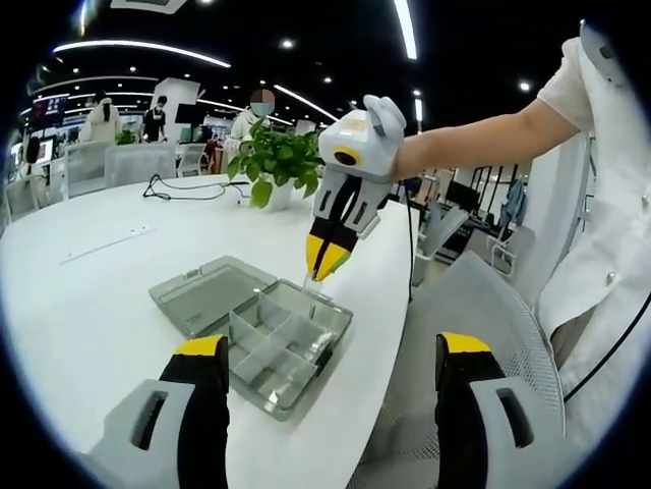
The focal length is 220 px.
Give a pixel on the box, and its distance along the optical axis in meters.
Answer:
(290, 341), 0.247 meters

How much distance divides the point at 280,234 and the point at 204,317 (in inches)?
14.07

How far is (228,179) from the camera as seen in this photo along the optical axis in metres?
1.071

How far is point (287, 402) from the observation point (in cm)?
13.6

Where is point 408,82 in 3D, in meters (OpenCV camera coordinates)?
(1.500, -3.083, 3.045)

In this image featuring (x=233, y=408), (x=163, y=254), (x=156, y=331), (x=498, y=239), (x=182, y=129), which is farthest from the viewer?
(x=182, y=129)

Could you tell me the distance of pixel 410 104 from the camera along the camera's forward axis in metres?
3.806

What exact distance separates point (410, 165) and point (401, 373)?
27.1cm

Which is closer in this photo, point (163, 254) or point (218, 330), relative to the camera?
point (218, 330)

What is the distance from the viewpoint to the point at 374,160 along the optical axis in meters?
0.185

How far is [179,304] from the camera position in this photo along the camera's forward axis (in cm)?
21.4

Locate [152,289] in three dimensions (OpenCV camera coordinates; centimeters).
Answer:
(-23.4, 6.1, 20.5)

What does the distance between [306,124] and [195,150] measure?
3.733m

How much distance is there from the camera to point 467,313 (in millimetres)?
241

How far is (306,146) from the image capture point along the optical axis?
0.641 meters

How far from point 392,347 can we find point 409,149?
27.0 centimetres

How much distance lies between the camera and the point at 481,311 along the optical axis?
221 mm

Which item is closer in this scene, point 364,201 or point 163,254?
point 364,201
